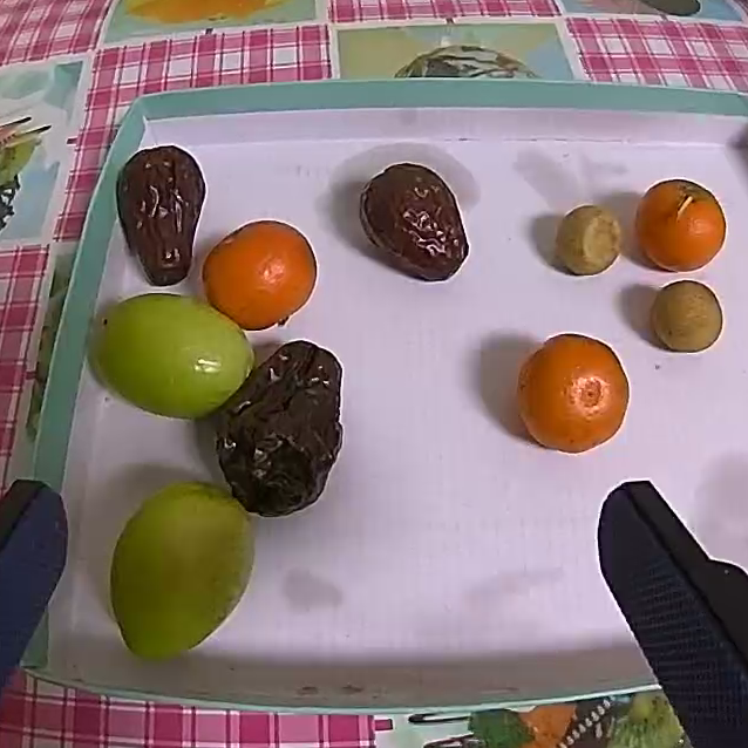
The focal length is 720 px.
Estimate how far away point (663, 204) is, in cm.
24.9
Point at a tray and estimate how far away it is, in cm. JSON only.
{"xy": [437, 579], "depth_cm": 20.7}
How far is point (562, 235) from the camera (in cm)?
26.1
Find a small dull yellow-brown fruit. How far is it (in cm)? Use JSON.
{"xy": [587, 235], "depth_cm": 25.2}
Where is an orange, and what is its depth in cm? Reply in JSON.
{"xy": [575, 394], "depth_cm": 21.0}
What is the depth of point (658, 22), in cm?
34.7
